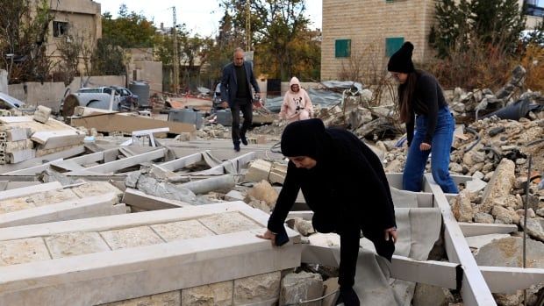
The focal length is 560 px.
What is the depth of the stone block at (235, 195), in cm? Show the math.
Edges: (224, 197), (244, 196)
Real size ≈ 22.1 cm
Apparent size = √((244 - 224)² + (197 - 196)²) = 20 px
Depth = focal length × real size / apparent size = 560 × 22.1 / 20 = 618.8 cm
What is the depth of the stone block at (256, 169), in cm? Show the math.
Edges: (246, 170), (271, 170)
Real size ≈ 30.7 cm
Apparent size = 271 - 246 = 25 px
Depth = focal length × real size / apparent size = 560 × 30.7 / 25 = 687.7 cm
